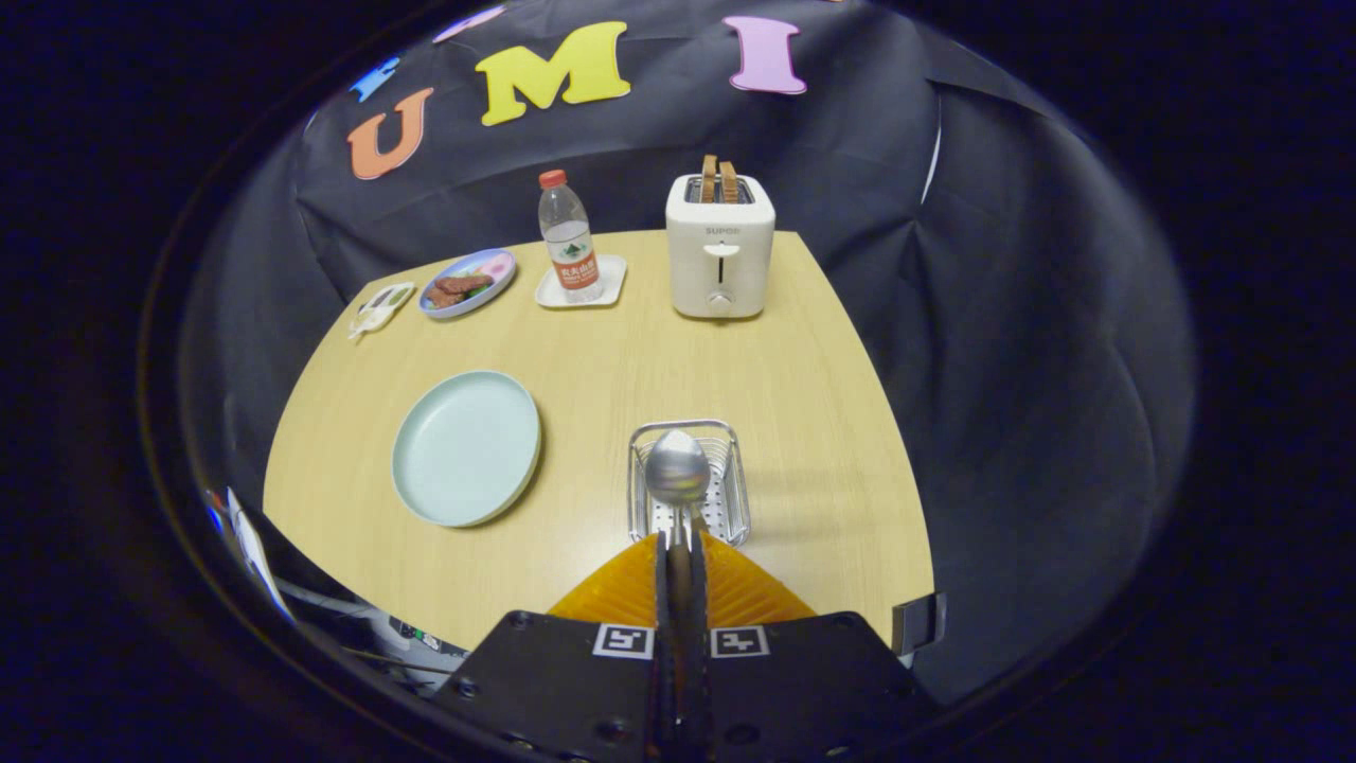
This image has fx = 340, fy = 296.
I'm wondering whether the spoon is less wide than 50 millimetres.
a. No
b. Yes
Answer: b.
